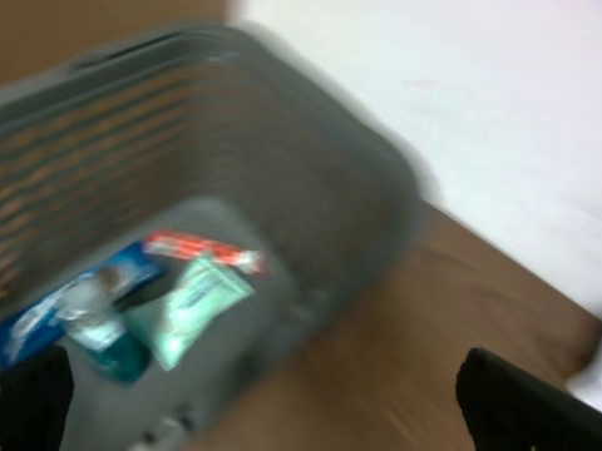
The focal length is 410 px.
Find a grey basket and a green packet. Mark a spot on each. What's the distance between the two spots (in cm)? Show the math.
Grey basket: at (13, 176), depth ≈ 36.0 cm
Green packet: at (168, 321), depth ≈ 45.3 cm
Offset in the image plane ≈ 19.1 cm
Depth offset = 45.3 − 36.0 = 9.3 cm
Distance = √(offset in the image plane² + depth offset²) = √(19.1² + 9.3²) = 21.2 cm
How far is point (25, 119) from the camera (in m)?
0.328
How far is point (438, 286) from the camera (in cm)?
58.9
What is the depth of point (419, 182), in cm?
31.8
